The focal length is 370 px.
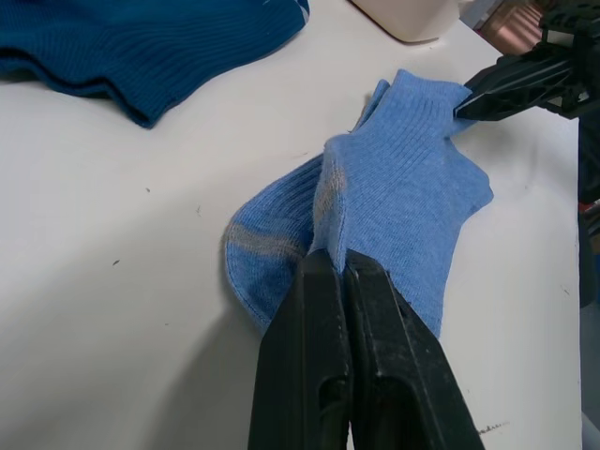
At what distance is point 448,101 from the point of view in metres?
0.22

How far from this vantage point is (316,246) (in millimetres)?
103

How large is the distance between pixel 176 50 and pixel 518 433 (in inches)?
8.17

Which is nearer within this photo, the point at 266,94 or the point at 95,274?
the point at 95,274

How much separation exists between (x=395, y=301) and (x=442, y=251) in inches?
3.85

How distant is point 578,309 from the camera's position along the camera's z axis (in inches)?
8.00

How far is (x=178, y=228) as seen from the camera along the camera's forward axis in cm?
11.8

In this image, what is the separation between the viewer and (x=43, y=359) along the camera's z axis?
0.08 m

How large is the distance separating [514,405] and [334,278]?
0.11m

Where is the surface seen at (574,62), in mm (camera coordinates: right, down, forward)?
(160, -94, 212)

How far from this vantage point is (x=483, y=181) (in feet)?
0.72

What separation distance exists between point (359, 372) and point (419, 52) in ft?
1.22

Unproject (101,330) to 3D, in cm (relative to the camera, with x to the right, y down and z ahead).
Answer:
(-4.8, 2.6, 9.1)

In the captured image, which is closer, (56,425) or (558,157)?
(56,425)

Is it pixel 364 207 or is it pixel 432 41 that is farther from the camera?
pixel 432 41

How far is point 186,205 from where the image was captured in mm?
125

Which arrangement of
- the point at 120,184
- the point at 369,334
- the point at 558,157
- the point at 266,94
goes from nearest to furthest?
1. the point at 369,334
2. the point at 120,184
3. the point at 266,94
4. the point at 558,157

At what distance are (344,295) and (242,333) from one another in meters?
0.04

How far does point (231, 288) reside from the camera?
0.11m

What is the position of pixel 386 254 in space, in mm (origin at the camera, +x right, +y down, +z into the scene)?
(34, 11, 141)

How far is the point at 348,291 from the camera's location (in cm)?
7.5

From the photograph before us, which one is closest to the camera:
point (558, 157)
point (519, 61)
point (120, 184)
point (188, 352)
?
point (188, 352)

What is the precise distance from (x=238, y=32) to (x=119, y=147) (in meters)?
0.12
